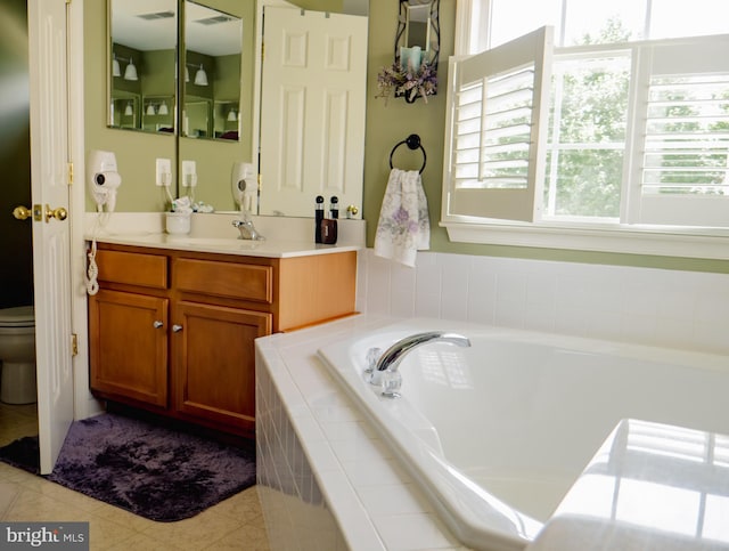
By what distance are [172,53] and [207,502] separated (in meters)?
2.28

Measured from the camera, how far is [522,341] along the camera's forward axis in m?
2.38

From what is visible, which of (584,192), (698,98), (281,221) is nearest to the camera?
(698,98)

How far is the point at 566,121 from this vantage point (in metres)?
2.60

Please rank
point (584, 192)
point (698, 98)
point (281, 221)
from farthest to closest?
point (281, 221), point (584, 192), point (698, 98)

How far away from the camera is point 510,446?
219 cm

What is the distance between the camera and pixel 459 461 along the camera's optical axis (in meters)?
2.12

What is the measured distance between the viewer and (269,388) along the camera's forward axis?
76.6 inches

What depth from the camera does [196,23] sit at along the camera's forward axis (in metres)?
3.30

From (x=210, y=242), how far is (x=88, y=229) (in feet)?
1.97

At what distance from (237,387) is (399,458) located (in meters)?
1.39

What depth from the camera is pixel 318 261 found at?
270 centimetres

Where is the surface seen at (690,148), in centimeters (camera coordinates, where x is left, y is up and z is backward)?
(-113, 44, -218)

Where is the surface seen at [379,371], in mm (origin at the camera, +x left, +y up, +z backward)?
(-43, -269, -1767)

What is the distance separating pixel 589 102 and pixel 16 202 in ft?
11.5

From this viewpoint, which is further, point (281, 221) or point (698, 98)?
point (281, 221)

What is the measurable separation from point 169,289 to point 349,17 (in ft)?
4.88

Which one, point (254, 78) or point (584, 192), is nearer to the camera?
point (584, 192)

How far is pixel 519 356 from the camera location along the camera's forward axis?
7.70 feet

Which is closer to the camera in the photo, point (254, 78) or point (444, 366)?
point (444, 366)

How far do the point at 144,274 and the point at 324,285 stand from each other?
804 millimetres

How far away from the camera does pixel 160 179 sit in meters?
3.32

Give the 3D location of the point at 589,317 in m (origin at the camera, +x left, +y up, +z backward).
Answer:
(-0.89, -0.17, -2.50)
